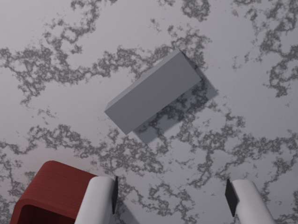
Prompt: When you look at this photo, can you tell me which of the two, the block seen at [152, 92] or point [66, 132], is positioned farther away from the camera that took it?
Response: point [66, 132]

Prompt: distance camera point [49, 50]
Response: roughly 26.4 centimetres

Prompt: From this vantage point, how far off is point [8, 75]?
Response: roughly 27.5 centimetres

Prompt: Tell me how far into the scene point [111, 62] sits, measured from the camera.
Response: roughly 26.7 centimetres

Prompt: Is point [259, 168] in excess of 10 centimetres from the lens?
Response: yes

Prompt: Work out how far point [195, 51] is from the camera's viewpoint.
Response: roughly 26.0 centimetres

